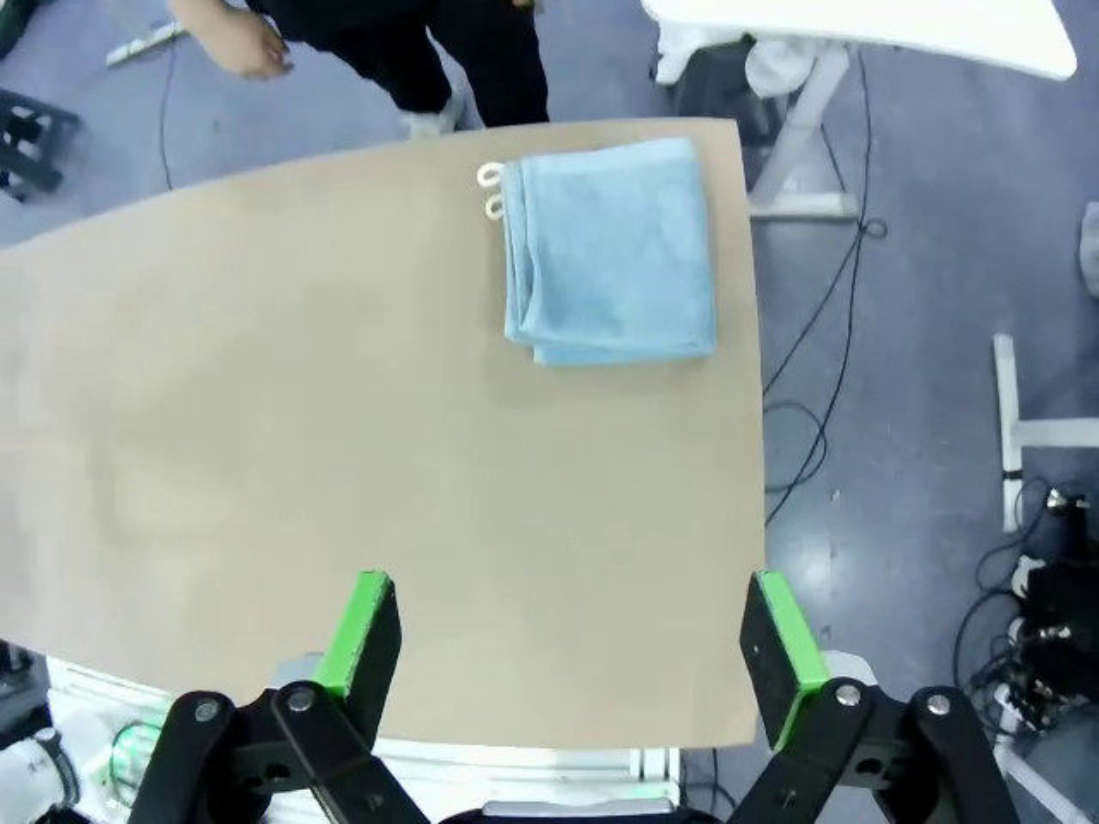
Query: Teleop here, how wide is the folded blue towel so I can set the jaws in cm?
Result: 17.9 cm
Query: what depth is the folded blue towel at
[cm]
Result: 53.2 cm
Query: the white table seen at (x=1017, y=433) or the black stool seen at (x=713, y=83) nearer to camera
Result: the black stool
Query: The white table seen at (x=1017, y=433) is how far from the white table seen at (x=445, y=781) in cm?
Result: 148.7 cm
